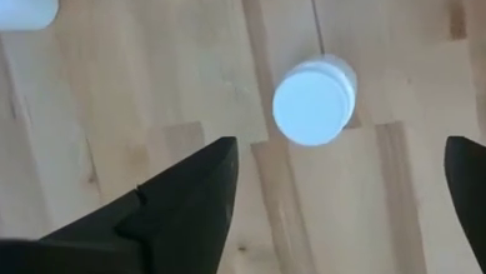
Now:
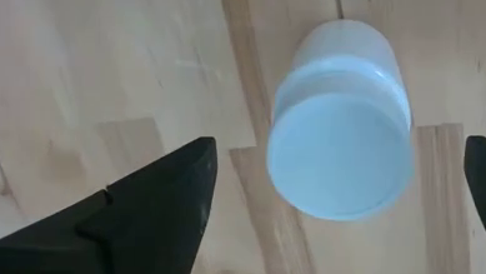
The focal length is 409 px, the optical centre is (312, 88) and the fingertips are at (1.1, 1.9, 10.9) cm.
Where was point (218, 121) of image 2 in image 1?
[243, 123]
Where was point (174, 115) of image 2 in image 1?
[214, 119]
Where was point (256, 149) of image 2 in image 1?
[268, 143]
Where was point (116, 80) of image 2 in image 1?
[179, 96]
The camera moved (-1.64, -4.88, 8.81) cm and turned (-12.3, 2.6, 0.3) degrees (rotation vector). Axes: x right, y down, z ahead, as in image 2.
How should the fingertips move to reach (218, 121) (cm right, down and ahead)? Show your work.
In image 1: (243, 123)
Lens distortion: small
Without the rotation = (243, 123) rotated by (12.3, -2.6, -0.3) degrees = (223, 35)
Parallax in y = 35 - 121 = -86 px
Pixels from centre = 35 - 88 = -53 px
Depth = (focal length * move down - pixels from centre * move ahead) / parallax = (409 * (-4.88) - (-53) * 8.81) / (-86) = (-1995.92 - (-466.93)) / (-86) = -1528.99 / (-86) = 17.8 cm
Right of the camera = (x - centre x) * depth / focal length = (218 - 312) * 17.8 / 409 = -4.1 cm
Down from the camera = (y - centre y) * depth / focal length = (121 - 88) * 17.8 / 409 = 1.4 cm
Offset = (right, down, depth) - fingertips = (-4.1, 1.4, 17.8) - (1.1, 1.9, 10.9) = (-5.2, -0.5, 6.9) cm
Between the fingers? no
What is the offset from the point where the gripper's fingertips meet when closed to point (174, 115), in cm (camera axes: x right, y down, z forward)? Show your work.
In image 1: (214, 119)
Lens distortion: small
Without the rotation = (214, 119) rotated by (12.3, -2.6, -0.3) degrees = (193, 31)
Parallax in y = 31 - 115 = -84 px
Pixels from centre = 31 - 88 = -57 px
Depth = (focal length * move down - pixels from centre * move ahead) / parallax = (409 * (-4.88) - (-57) * 8.81) / (-84) = (-1995.92 - (-502.17)) / (-84) = -1493.75 / (-84) = 17.8 cm
Right of the camera = (x - centre x) * depth / focal length = (174 - 312) * 17.8 / 409 = -6.0 cm
Down from the camera = (y - centre y) * depth / focal length = (115 - 88) * 17.8 / 409 = 1.2 cm
Offset = (right, down, depth) - fingertips = (-6.0, 1.2, 17.8) - (1.1, 1.9, 10.9) = (-7.1, -0.7, 6.9) cm
Between the fingers? no
